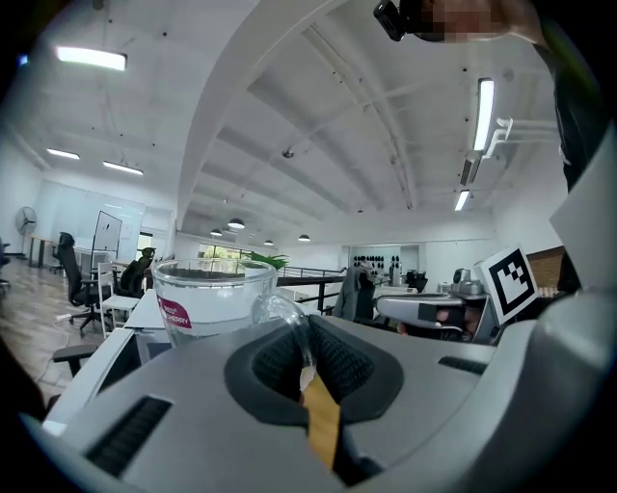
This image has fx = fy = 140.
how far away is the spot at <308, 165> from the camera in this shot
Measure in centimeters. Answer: 391.5
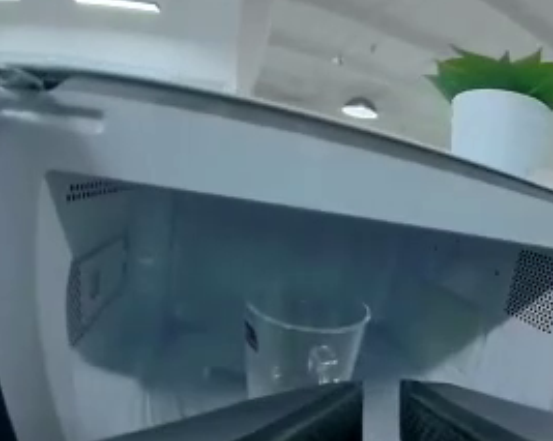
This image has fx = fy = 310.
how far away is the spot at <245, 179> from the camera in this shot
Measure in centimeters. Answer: 11.3
